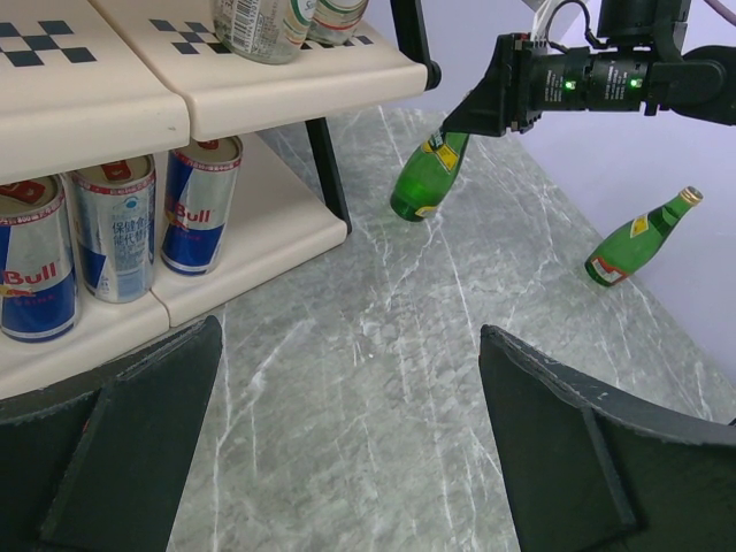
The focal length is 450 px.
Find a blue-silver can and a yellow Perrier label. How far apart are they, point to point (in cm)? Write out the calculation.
Blue-silver can: at (113, 194), depth ≈ 28.4 cm
Yellow Perrier label: at (435, 146), depth ≈ 55.6 cm
Gap in the image plane ≈ 26.9 cm
Depth gap = 55.6 - 28.4 = 27.2 cm
Distance = √(gap in the image plane² + depth gap²) = √(26.9² + 27.2²) = 38.3 cm
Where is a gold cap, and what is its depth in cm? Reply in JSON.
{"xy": [691, 194], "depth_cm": 62.2}
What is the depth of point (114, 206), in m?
0.291
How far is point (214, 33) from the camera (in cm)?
29.5
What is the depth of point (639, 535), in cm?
6.6
